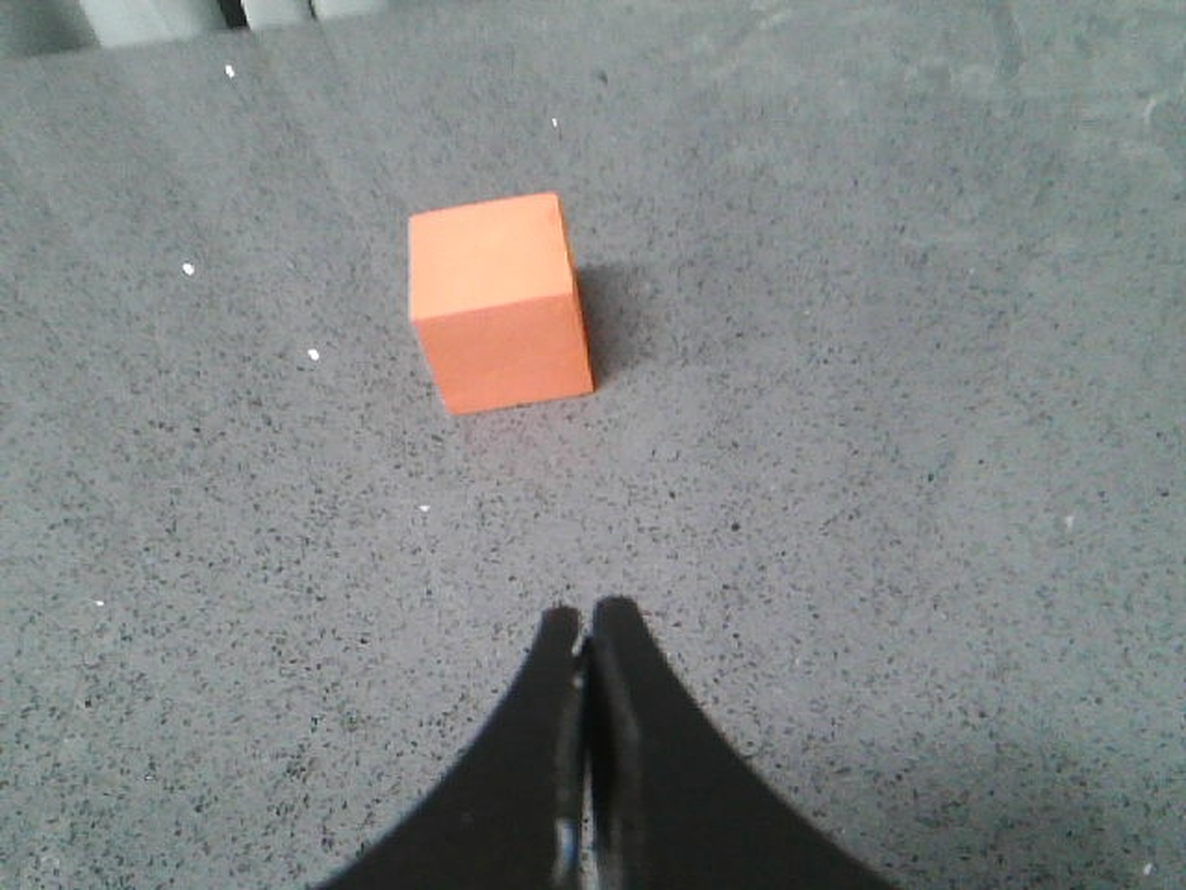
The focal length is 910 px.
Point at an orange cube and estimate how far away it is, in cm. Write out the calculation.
Location: (492, 279)
Edge pixels: (477, 205), (510, 404)
Size in pixels = √((510 - 477)² + (404 - 205)²) = 202 px
Real size ≈ 8.1 cm
Distance from the camera = focal length · real size / size in pixels = 910 · 8.1 / 202 = 36.5 cm
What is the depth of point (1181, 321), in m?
0.364
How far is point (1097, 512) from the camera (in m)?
0.318
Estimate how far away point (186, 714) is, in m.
0.313
